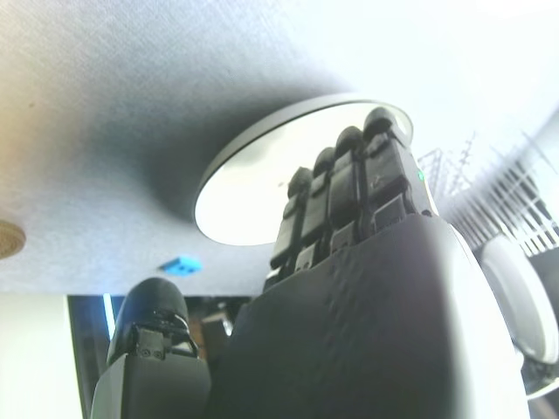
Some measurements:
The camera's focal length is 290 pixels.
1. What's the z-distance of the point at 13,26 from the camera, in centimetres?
approx. 9.5 cm
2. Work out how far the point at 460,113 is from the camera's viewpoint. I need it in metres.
approx. 0.290 m
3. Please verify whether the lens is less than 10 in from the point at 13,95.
yes
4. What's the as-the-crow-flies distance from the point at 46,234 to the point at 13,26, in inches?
approx. 5.7 in
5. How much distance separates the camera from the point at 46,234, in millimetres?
approx. 194 mm
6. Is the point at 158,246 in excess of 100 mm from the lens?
yes
